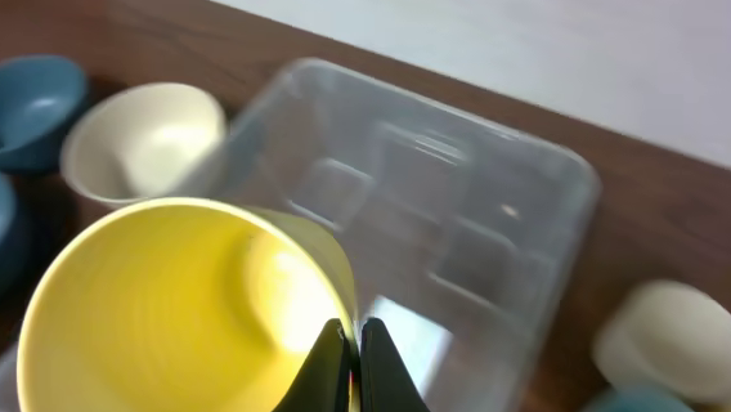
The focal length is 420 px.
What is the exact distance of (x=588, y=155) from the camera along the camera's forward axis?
490 millimetres

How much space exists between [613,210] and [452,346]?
0.763 feet

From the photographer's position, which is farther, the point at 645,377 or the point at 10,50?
the point at 10,50

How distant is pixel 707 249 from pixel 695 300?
0.480 feet

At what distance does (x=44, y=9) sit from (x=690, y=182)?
1005 mm

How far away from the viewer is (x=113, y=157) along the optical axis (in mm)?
472

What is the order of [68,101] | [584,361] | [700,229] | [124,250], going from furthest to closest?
[68,101] → [700,229] → [584,361] → [124,250]

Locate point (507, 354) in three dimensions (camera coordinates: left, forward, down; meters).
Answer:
(-0.125, 0.374, 0.131)

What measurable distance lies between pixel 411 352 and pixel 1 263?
39.4cm

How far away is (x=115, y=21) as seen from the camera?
67.7cm

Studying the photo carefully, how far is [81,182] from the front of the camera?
420 mm

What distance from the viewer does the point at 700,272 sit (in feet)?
1.344

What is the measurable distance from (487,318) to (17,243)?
46.0 cm

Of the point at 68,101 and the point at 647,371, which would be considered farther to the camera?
the point at 68,101

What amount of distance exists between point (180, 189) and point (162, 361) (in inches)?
8.61

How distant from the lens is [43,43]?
2.137ft

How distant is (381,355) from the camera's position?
7.6 centimetres

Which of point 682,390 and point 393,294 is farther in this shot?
point 393,294

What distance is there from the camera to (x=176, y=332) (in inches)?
5.24

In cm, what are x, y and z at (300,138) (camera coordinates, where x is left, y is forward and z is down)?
(6.8, 43.0, -7.0)

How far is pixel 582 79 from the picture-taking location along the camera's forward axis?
46.9 cm

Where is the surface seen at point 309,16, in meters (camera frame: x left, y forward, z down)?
(0.083, 0.606, -0.279)

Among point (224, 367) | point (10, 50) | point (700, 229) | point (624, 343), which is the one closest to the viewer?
point (224, 367)
